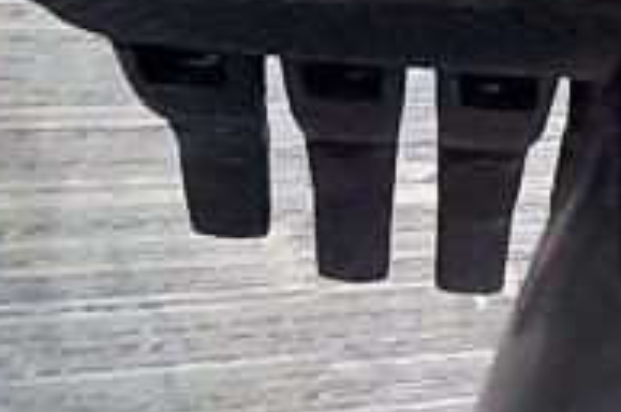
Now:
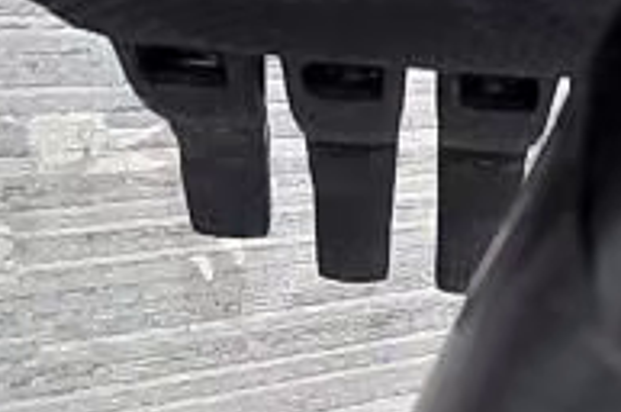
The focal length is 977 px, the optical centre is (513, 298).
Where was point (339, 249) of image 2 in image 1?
on the gripper
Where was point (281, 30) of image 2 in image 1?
on the gripper
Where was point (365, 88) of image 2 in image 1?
on the gripper
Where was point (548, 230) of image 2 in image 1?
on the gripper
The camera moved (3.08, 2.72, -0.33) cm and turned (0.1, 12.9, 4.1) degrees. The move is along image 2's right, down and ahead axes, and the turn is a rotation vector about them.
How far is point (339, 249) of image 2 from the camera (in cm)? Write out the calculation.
Same point in image 1: it moves with the camera, so can't triangulate
Depth ≈ 18.3 cm
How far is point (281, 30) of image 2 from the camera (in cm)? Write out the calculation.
Same point in image 1: it moves with the camera, so can't triangulate
Depth ≈ 8.5 cm
